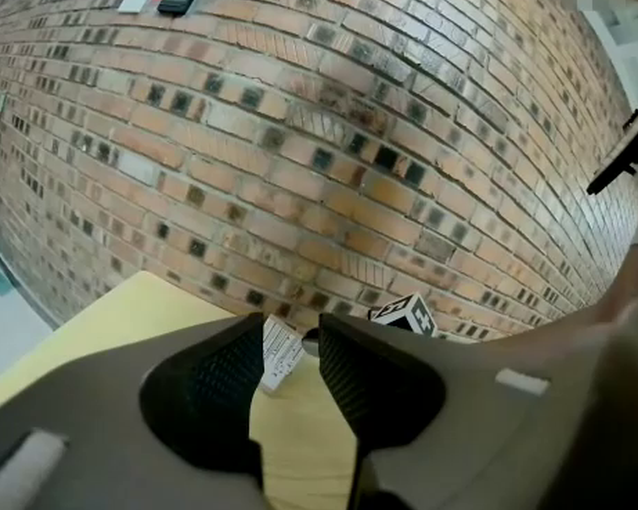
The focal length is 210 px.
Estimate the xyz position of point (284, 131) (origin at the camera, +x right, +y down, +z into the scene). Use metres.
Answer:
(-0.064, -0.242, 0.361)

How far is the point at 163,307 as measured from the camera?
16.17 inches

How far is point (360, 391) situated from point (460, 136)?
1.773 feet

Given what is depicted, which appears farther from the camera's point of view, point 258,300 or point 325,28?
point 258,300

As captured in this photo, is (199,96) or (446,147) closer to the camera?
(199,96)

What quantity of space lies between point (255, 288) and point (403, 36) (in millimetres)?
676

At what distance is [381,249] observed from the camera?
483mm

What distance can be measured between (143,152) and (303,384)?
65.1 cm

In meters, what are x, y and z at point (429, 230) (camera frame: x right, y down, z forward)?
(0.264, -0.052, 0.475)

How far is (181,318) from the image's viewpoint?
419 millimetres

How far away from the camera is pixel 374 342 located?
7.6 centimetres

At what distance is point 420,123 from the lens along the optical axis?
1.230 feet

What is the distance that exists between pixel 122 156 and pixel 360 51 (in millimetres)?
602

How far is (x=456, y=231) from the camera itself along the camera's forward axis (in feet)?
1.589

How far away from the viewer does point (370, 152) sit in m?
0.393

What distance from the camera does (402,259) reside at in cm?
49.9
